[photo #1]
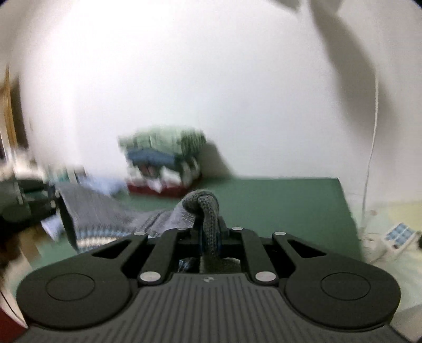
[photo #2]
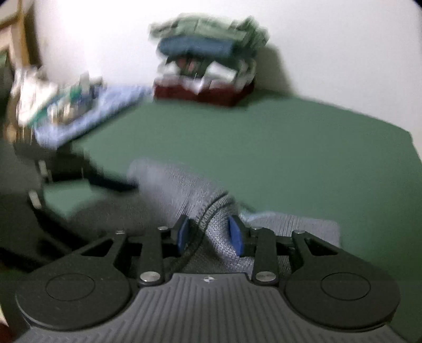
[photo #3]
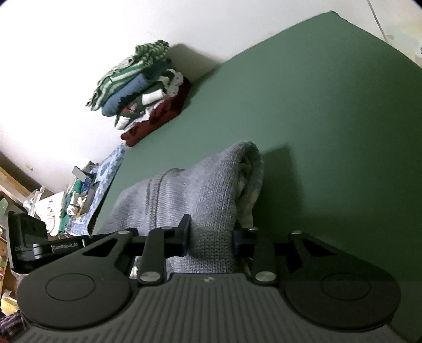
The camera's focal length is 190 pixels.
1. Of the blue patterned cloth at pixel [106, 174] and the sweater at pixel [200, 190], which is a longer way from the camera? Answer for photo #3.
the blue patterned cloth
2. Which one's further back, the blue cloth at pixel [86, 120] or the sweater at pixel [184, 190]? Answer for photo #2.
the blue cloth
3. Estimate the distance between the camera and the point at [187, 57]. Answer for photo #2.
42.1 cm
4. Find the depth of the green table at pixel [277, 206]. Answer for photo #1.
55.5 cm
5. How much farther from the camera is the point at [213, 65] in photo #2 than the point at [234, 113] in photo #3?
6.1 cm
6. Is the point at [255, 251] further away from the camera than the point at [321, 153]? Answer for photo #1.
nope
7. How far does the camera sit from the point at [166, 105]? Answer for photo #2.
49.6 cm
